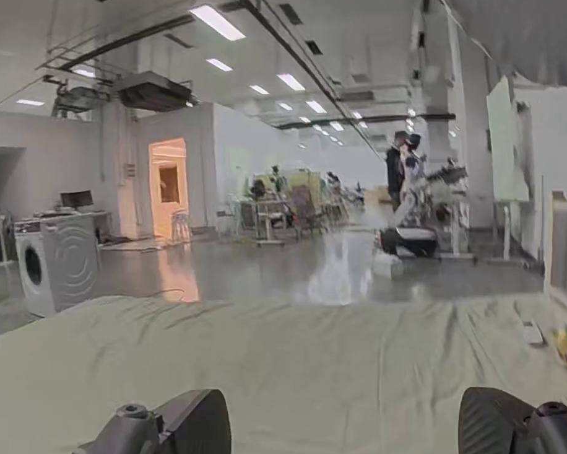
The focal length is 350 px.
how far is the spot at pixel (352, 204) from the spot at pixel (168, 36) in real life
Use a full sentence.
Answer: The distance separating the spot at pixel (168, 36) and the spot at pixel (352, 204) is roughly 5.89 m.
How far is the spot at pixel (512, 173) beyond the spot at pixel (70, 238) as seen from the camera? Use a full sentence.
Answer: Compared with the spot at pixel (70, 238), the spot at pixel (512, 173) is farther from the lens by 0.63 m.
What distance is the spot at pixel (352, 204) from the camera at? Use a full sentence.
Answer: As far as I can tell, the spot at pixel (352, 204) is 7.55 m from the camera.
